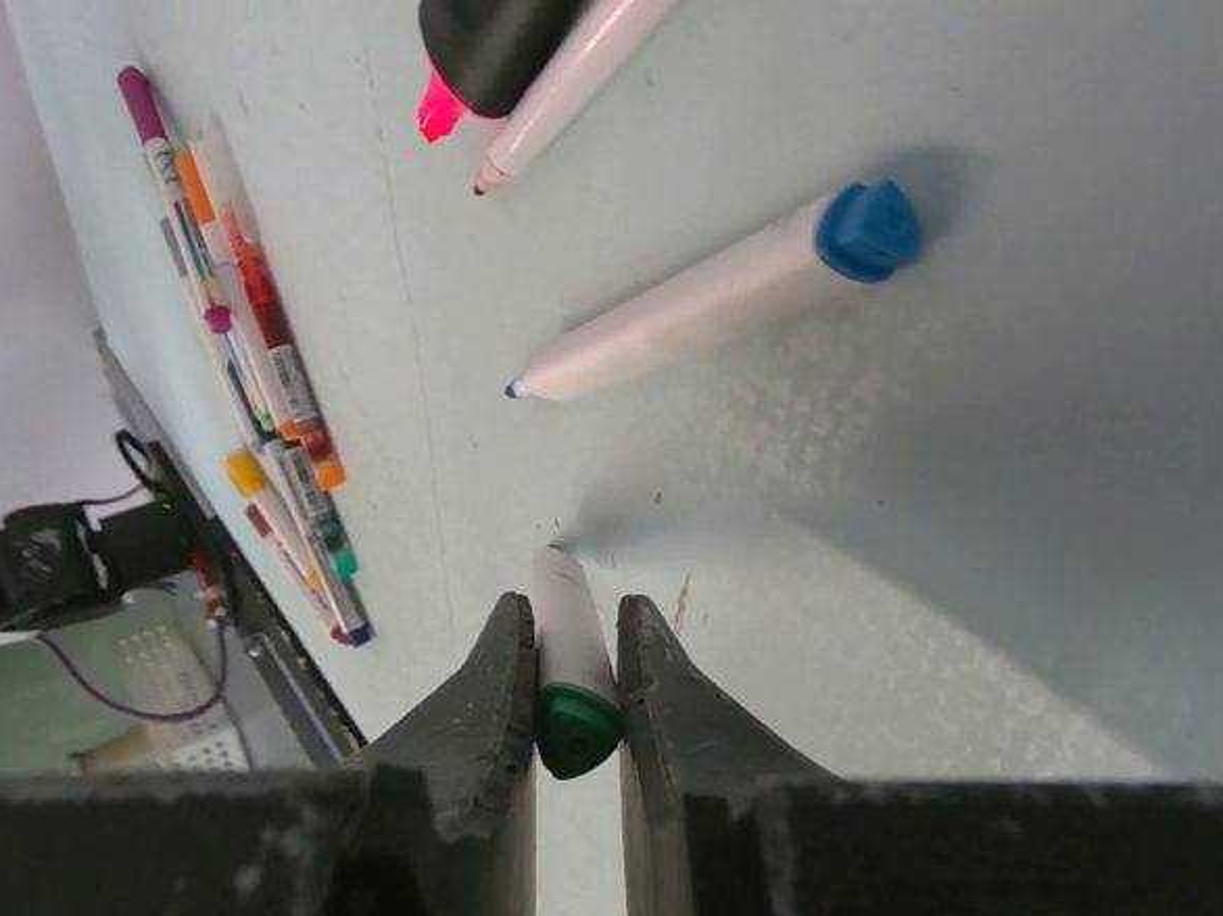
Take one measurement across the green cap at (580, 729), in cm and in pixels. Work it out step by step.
Physical size ≈ 1.1 cm
Edge pixels: (580, 687), (580, 775)
Size in pixels = 775 − 687 = 88 px
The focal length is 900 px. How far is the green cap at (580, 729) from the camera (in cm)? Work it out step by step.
Distance = focal length × physical size ÷ size in pixels = 900 × 1.1 ÷ 88 = 11.3 cm
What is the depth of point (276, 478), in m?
0.422
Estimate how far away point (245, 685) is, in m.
0.836
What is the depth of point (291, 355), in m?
0.349
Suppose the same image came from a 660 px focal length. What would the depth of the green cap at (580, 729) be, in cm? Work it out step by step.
Distance = focal length × physical size ÷ size in pixels = 660 × 1.1 ÷ 88 = 8.3 cm
